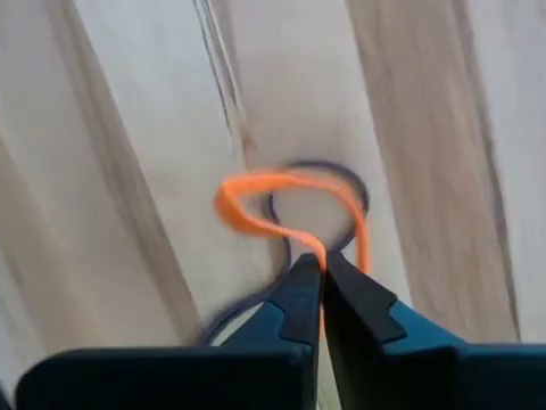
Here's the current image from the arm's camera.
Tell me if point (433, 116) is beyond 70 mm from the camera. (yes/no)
Yes

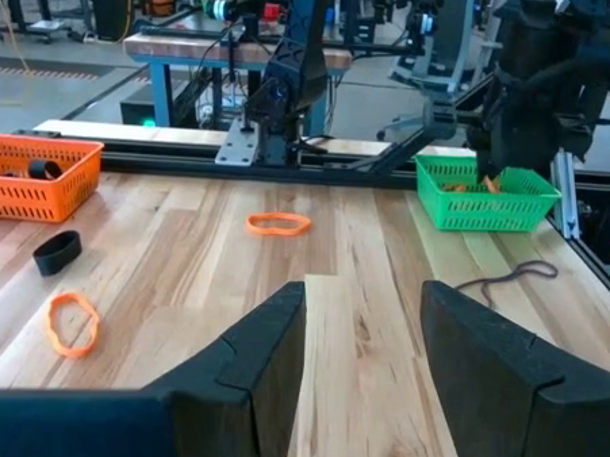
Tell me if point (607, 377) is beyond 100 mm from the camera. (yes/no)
No

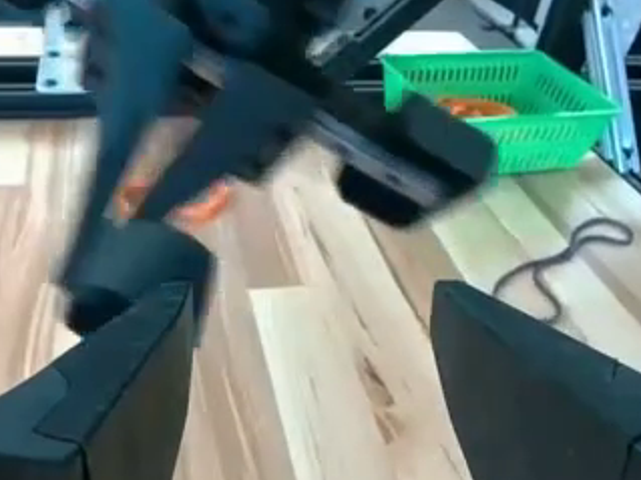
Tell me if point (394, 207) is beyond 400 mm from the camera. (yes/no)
No

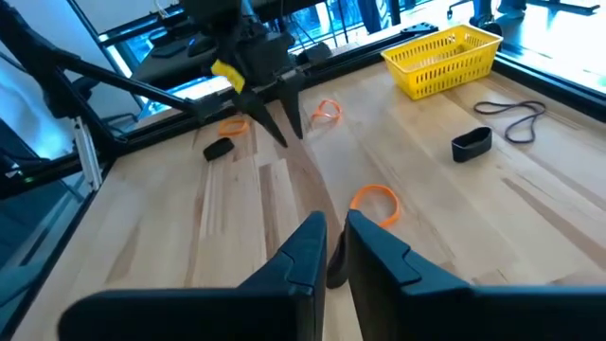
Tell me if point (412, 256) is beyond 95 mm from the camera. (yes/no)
No

